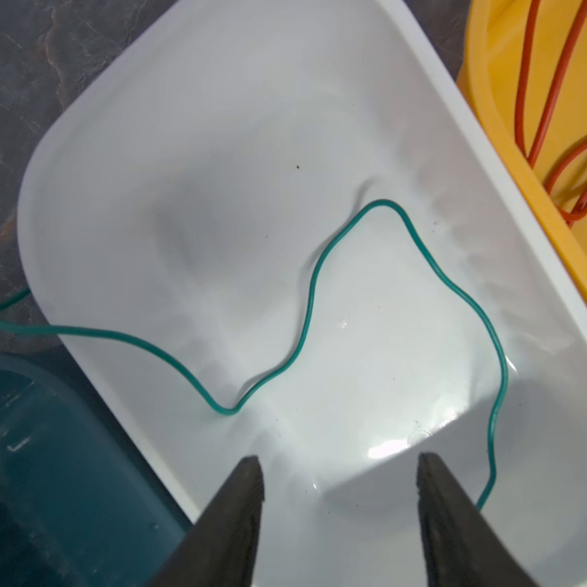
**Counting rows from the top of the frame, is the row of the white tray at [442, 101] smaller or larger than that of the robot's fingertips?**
The row number is smaller for the white tray at [442, 101].

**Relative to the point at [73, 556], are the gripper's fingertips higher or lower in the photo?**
In the photo, the gripper's fingertips appear higher than the point at [73, 556].

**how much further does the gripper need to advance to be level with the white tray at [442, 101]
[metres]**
That'd be 0.057 m.

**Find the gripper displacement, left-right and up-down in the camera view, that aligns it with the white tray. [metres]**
Translate 0.036 m to the right and 0.090 m up.

